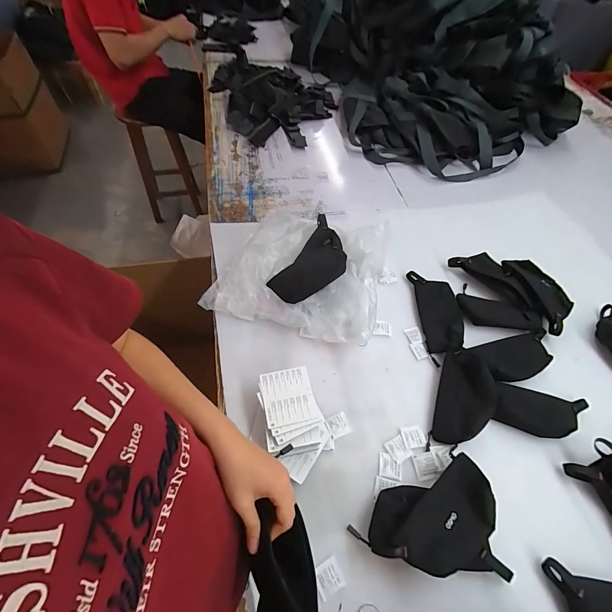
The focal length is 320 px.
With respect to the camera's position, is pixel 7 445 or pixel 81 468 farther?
pixel 81 468

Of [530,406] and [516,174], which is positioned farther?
[516,174]

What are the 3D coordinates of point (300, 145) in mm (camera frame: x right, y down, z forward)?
(-21, -585, 1157)

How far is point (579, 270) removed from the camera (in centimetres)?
94.3

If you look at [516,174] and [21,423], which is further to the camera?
[516,174]

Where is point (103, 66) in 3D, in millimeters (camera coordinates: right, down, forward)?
(-819, -966, 1282)

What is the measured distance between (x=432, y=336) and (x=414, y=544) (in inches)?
15.72

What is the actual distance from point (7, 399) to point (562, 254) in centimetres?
123.2

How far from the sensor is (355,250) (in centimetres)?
78.4

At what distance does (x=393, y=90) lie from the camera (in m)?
1.231

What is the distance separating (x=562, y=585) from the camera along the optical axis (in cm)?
47.8

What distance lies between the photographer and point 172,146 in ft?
5.655

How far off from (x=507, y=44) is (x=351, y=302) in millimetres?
1200

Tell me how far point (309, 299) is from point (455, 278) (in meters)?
0.413

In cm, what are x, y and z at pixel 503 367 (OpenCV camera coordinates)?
(41.9, 13.0, 67.2)

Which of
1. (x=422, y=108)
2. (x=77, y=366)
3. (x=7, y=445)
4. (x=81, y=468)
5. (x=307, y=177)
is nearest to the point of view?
(x=7, y=445)

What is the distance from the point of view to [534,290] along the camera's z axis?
30.71 inches

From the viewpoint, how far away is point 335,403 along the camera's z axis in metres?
0.633

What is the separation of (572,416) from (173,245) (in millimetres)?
1357

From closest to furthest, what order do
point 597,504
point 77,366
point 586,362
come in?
point 77,366 < point 597,504 < point 586,362

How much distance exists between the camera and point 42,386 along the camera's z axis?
0.654 ft

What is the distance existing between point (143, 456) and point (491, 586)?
562 millimetres

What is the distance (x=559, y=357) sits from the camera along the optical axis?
70.2 cm
